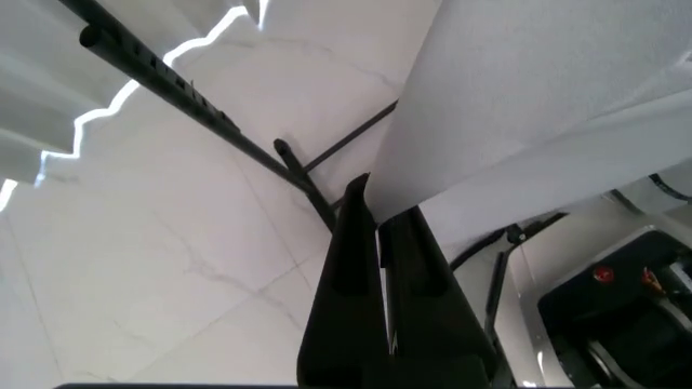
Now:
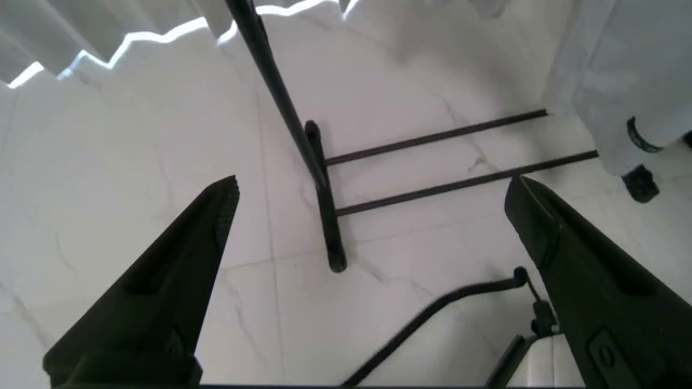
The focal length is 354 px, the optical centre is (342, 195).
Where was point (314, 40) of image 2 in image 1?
[245, 60]
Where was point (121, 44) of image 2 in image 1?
[75, 131]
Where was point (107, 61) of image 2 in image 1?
[71, 151]
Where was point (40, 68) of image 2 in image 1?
[14, 184]
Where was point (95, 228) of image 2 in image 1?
[141, 299]
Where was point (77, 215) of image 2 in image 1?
[120, 295]
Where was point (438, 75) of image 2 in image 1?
[366, 52]
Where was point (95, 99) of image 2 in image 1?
[79, 192]
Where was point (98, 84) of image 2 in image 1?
[75, 177]
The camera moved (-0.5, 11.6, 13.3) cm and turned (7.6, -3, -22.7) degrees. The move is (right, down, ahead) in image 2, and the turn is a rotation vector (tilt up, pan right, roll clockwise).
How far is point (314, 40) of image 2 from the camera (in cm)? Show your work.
Same point in image 1: (245, 60)
Lens distortion: small
With the camera's turn undone = (245, 60) rotated by (-7.6, 3, 22.7) degrees = (315, 90)
Parallax in y = 90 − 40 = 50 px
Pixels from centre = 90 − 195 = -105 px
Depth = (focal length × move down − pixels from centre × move ahead) ÷ parallax = (354 × 11.6 − (-105) × 13.3) ÷ 50 = (4106.4 − (-1396.5)) ÷ 50 = 5502.9 ÷ 50 = 110.1 cm
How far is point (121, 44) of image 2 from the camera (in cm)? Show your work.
Same point in image 1: (75, 131)
Lens distortion: small
With the camera's turn undone = (75, 131) rotated by (-7.6, 3, 22.7) degrees = (143, 91)
Parallax in y = 91 − 44 = 47 px
Pixels from centre = 91 − 195 = -104 px
Depth = (focal length × move down − pixels from centre × move ahead) ÷ parallax = (354 × 11.6 − (-104) × 13.3) ÷ 47 = (4106.4 − (-1383.2)) ÷ 47 = 5489.6 ÷ 47 = 116.8 cm
